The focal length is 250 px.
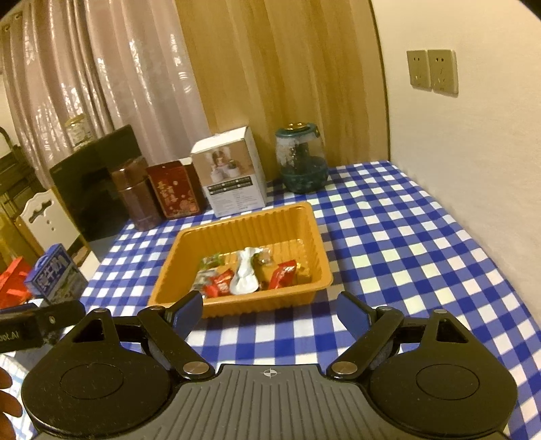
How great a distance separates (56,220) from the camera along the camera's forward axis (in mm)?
1126

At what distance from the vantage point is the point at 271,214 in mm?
478

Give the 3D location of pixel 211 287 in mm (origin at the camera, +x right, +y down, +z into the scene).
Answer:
(-94, 85, 394)

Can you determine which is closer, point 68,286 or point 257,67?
point 257,67

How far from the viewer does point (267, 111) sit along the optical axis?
62.0 centimetres

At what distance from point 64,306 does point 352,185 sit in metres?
0.635

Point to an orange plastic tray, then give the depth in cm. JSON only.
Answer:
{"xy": [251, 224], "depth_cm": 48.8}

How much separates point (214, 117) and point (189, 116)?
94.8 centimetres

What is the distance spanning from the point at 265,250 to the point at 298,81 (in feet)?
1.476

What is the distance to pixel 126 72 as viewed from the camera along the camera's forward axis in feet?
3.821

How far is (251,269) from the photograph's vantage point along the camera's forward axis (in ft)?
1.371

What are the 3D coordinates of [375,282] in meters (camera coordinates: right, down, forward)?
(0.165, 0.075, 0.367)

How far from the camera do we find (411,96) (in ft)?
1.544

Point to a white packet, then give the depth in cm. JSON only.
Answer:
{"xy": [244, 276], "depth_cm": 41.0}

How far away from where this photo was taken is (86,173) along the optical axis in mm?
748

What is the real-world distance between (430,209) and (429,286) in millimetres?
220

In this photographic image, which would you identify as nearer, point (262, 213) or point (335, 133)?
point (262, 213)

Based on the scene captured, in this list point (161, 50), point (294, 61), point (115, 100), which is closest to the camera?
point (294, 61)

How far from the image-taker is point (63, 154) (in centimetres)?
137.0
